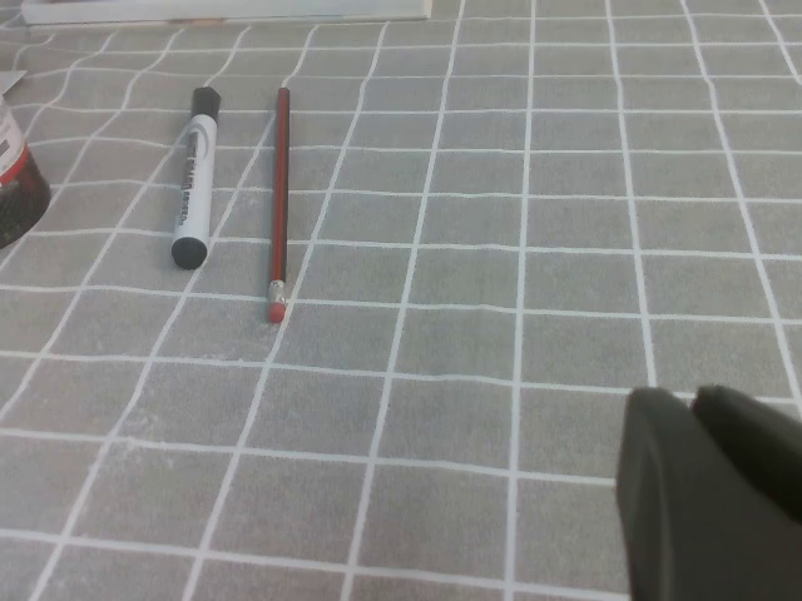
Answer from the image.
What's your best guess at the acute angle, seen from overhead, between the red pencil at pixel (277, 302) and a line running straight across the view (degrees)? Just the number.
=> 85
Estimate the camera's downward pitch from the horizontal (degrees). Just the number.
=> 43
